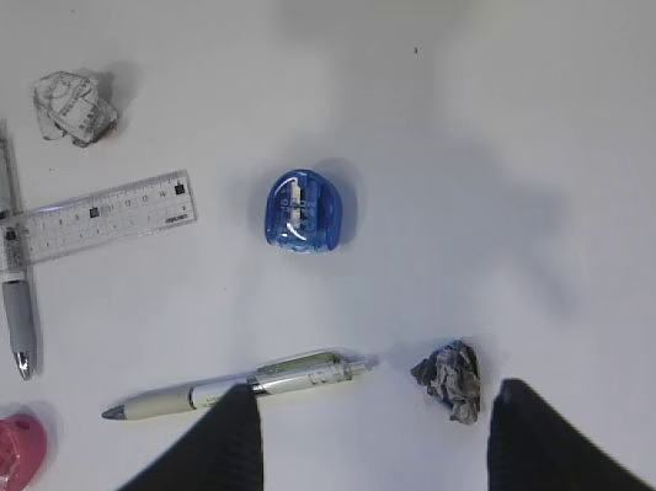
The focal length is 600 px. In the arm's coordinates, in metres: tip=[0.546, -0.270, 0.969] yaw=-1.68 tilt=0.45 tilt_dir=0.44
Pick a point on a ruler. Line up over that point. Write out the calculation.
Ruler: at (156, 203)
Going straight down, the gripper lands at: (452, 308)
Offset right in the image ≈ -0.163 m
Offset up in the image ≈ 0.054 m
Image right, in the arm's axes = (cos(yaw), sin(yaw)) = (cos(-1.68), sin(-1.68)) = (-0.109, -0.994)
Image up, in the arm's axes = (-sin(yaw), cos(yaw)) = (0.994, -0.109)
Move = offset right × image right + offset up × image up = -0.163 × (-0.109, -0.994) + 0.054 × (0.994, -0.109) = (0.071, 0.156) m
Target = tip + move = (0.546, -0.270) + (0.071, 0.156) = (0.617, -0.114) m
Distance to move = √(0.071² + 0.156²) = 0.171 m
Lined up before moving (within 0.02 m)? 0.171 ≥ 0.02, so no
